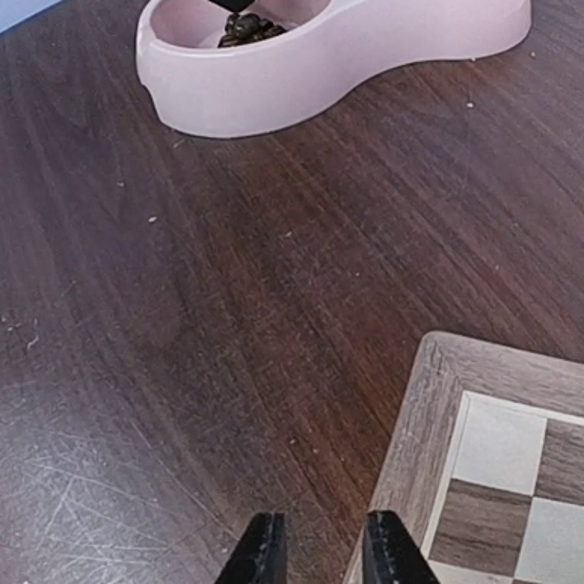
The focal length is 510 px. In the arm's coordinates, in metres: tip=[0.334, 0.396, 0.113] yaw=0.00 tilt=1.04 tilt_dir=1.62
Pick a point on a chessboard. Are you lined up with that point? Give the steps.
Chessboard: pixel (566, 492)
Spot straight below the gripper: (346, 556)
Gap right in the image ≈ 0.080 m
Gap up in the image ≈ 0.013 m
Image right, in the arm's axes = (cos(yaw), sin(yaw)) = (cos(0.00), sin(0.00)) = (1.000, 0.000)
Image up, in the arm's axes = (-sin(yaw), cos(yaw)) = (0.000, 1.000)
Move = gap right × image right + gap up × image up = 0.080 × (1.000, 0.000) + 0.013 × (0.000, 1.000) = (0.080, 0.013) m
New position = tip + move = (0.334, 0.396) + (0.080, 0.013) = (0.414, 0.409) m
Distance to move = √(0.080² + 0.013²) = 0.081 m
Lined up (within 0.02 m)? 0.081 ≥ 0.02, so no
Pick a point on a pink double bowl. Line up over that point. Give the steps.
Pink double bowl: pixel (371, 0)
Spot straight below the gripper: (346, 556)
Gap right in the image ≈ 0.031 m
Gap up in the image ≈ 0.288 m
Image right, in the arm's axes = (cos(yaw), sin(yaw)) = (cos(0.00), sin(0.00)) = (1.000, 0.000)
Image up, in the arm's axes = (-sin(yaw), cos(yaw)) = (0.000, 1.000)
Move = gap right × image right + gap up × image up = 0.031 × (1.000, 0.000) + 0.288 × (0.000, 1.000) = (0.031, 0.288) m
New position = tip + move = (0.334, 0.396) + (0.031, 0.288) = (0.365, 0.684) m
Distance to move = √(0.031² + 0.288²) = 0.290 m
Lined up already (within 0.02 m)? 0.290 ≥ 0.02, so no
